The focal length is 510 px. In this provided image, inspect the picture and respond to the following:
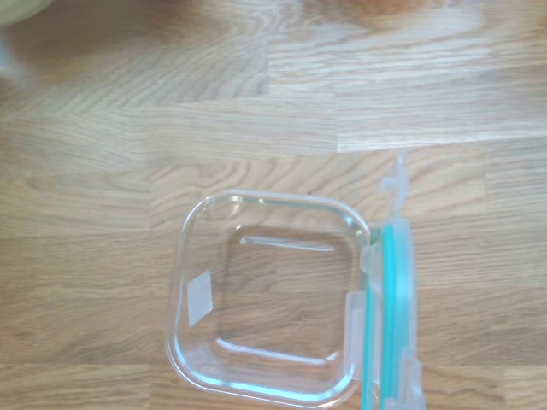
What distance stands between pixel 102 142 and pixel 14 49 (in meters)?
0.126

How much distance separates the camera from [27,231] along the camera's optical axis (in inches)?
16.68

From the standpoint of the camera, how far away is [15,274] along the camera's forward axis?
42.0 cm

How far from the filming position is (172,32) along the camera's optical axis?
0.424 meters

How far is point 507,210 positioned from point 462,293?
6.4cm

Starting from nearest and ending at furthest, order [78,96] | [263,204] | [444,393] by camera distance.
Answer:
1. [444,393]
2. [263,204]
3. [78,96]

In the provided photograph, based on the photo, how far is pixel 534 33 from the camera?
36.5 centimetres

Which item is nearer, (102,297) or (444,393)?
(444,393)

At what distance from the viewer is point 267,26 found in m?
0.408

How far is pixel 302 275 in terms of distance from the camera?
372 millimetres

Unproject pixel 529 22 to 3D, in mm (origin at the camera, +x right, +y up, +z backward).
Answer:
(177, 132, -367)

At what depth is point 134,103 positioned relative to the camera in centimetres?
42.2

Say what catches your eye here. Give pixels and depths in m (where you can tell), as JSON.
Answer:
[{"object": "container", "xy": [264, 299], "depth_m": 0.375}, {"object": "lid", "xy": [386, 316]}]

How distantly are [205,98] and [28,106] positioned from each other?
15.9 centimetres

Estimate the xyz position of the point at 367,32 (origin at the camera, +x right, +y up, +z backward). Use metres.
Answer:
(0.066, 0.133, -0.390)

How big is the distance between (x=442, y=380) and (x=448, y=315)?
43 millimetres

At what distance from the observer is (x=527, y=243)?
346 mm

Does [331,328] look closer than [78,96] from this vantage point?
Yes
